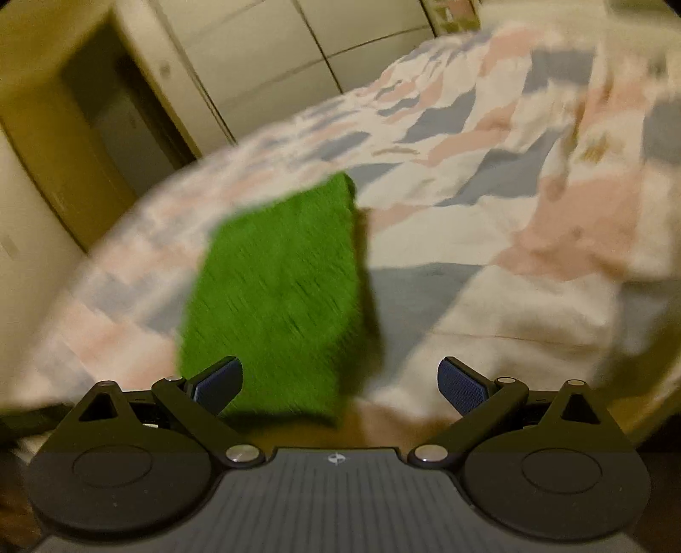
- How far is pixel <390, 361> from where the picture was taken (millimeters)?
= 225
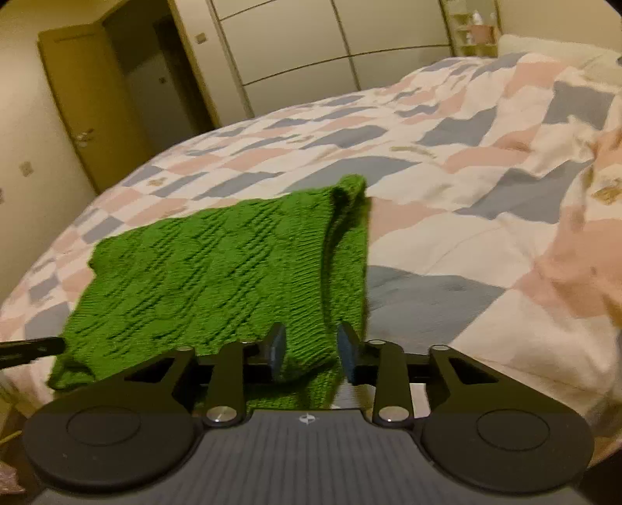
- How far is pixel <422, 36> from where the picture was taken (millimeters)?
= 1582
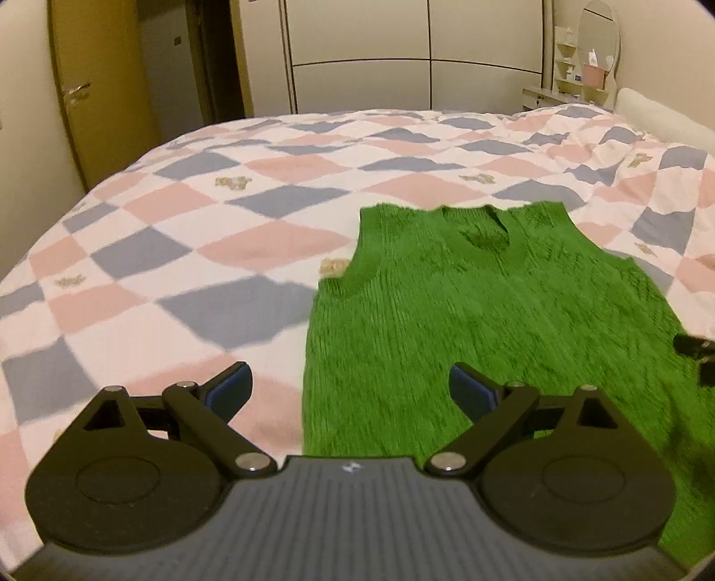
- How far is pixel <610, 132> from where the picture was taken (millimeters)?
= 683
